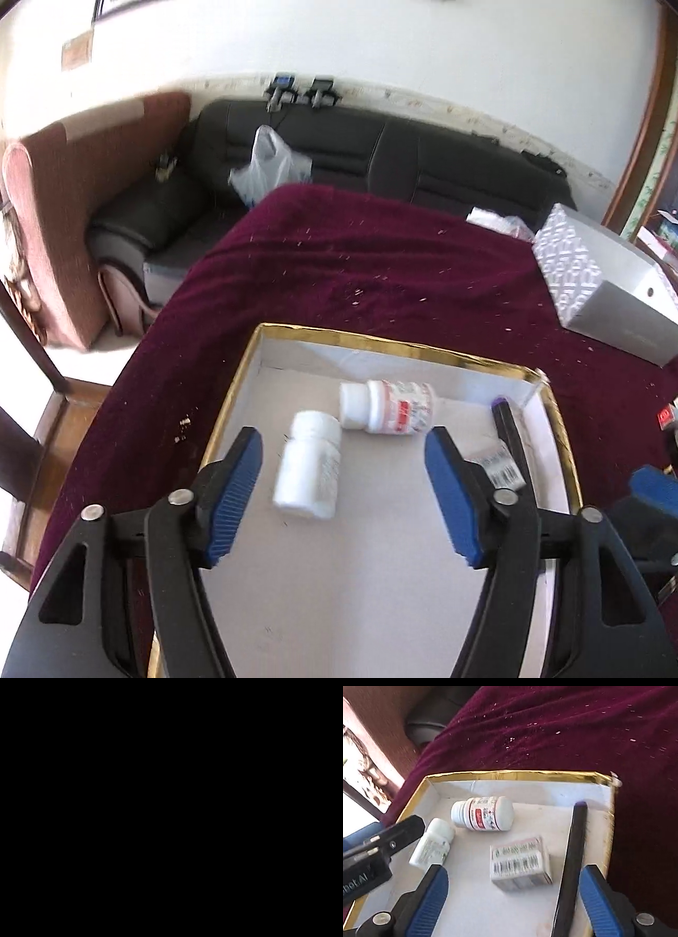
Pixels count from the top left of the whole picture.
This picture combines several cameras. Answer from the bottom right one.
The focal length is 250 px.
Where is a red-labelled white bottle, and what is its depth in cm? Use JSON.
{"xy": [482, 813], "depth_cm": 23.9}
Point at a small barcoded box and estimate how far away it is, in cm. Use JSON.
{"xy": [520, 863], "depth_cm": 20.0}
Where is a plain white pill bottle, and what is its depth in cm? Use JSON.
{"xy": [431, 842], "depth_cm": 24.7}
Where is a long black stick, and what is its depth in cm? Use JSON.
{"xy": [569, 877], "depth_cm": 19.4}
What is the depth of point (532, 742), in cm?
33.2
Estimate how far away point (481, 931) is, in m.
0.198
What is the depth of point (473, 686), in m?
1.252
